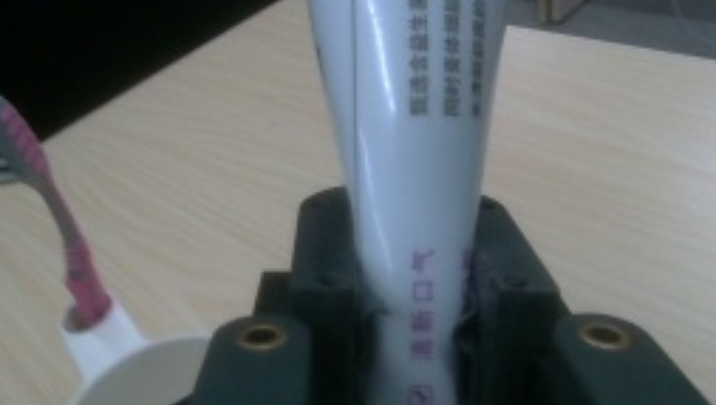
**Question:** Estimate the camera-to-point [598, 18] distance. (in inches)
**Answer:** around 70.0 inches

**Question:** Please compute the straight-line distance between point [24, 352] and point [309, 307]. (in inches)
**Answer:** around 13.6 inches

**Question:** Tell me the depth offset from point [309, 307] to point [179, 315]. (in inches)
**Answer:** around 10.9 inches

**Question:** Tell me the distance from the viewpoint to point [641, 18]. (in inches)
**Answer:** around 68.2 inches

